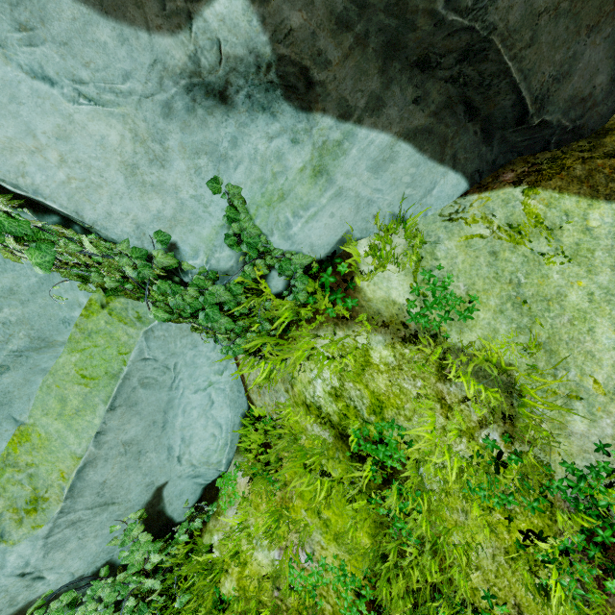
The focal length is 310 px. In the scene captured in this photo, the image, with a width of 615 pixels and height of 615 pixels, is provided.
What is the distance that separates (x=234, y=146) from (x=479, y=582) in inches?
170

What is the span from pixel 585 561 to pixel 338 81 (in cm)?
402

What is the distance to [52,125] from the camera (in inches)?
79.8

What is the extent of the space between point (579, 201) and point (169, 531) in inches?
233

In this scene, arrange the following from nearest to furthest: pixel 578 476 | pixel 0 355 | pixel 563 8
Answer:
pixel 563 8 < pixel 578 476 < pixel 0 355

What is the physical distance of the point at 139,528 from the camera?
341cm

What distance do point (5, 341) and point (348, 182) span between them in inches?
142

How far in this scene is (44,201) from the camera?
217cm

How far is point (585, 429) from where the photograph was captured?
238cm

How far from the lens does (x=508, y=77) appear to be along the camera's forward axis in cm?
218

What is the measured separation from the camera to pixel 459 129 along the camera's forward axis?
8.63ft

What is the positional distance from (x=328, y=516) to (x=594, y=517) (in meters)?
2.38

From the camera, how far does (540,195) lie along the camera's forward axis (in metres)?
2.64

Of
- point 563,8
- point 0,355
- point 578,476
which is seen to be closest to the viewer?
point 563,8

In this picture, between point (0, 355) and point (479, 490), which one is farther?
point (0, 355)

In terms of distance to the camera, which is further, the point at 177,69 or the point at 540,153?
the point at 540,153

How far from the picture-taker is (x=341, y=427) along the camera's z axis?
3246mm

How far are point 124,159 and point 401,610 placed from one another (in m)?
4.44

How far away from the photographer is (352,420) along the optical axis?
10.6ft

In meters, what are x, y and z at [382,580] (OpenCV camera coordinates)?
(0.71, 2.57, 2.89)

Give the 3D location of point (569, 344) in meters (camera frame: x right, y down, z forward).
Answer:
(2.10, 0.30, 2.47)

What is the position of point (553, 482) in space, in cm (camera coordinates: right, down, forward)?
(193, 138, 241)

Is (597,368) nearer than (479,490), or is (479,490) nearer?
(597,368)
